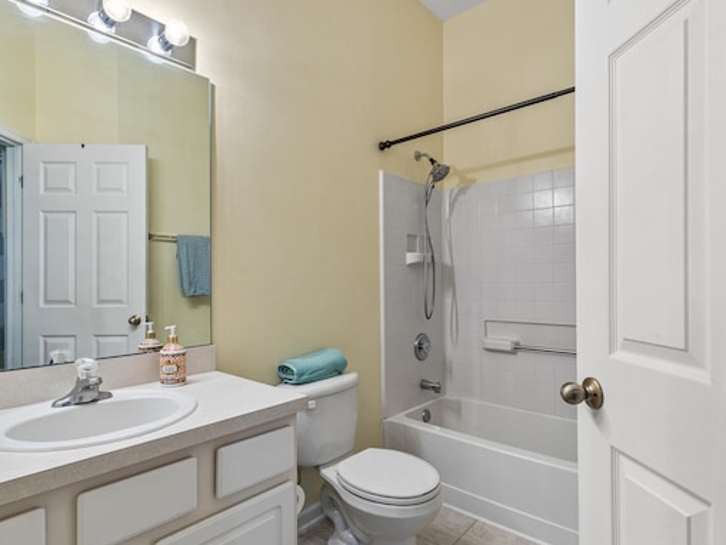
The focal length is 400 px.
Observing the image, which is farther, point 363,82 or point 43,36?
point 363,82

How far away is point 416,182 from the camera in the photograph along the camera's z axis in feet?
8.50

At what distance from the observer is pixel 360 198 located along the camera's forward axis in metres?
2.19

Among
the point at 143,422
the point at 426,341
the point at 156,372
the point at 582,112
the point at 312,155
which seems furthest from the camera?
the point at 426,341

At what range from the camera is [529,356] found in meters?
2.47

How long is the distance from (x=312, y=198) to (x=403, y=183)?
30.0 inches

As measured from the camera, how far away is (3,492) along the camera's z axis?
62 centimetres

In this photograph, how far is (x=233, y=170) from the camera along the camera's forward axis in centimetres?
160

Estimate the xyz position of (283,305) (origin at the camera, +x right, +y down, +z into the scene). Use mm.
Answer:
(-359, 148, 1766)

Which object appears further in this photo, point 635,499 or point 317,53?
point 317,53

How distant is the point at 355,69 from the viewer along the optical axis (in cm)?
218

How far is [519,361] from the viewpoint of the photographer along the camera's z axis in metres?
2.50

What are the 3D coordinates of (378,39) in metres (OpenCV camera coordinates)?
(0.08, -1.33, 2.33)

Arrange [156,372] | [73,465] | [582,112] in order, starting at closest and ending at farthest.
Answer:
1. [73,465]
2. [582,112]
3. [156,372]

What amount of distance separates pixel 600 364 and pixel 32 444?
1147 millimetres

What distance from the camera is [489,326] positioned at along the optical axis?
2.62 metres

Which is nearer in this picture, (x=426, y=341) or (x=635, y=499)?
(x=635, y=499)

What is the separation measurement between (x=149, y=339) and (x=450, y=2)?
8.98 feet

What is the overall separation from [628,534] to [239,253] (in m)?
1.43

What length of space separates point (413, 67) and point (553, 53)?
0.81 m

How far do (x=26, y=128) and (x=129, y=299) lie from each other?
0.56 m

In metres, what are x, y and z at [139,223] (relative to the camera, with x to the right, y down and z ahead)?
(-0.77, -0.17, 1.33)

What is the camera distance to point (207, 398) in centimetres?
111
